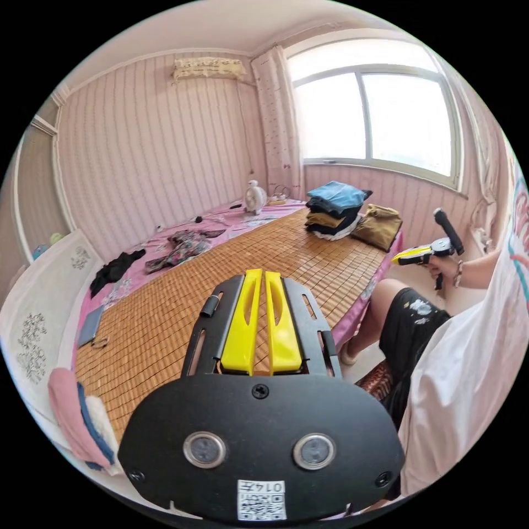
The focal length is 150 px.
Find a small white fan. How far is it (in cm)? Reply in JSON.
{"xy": [256, 199], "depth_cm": 135.6}
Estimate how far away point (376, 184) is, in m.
1.267
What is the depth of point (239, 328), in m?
0.076
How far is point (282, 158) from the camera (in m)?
1.875
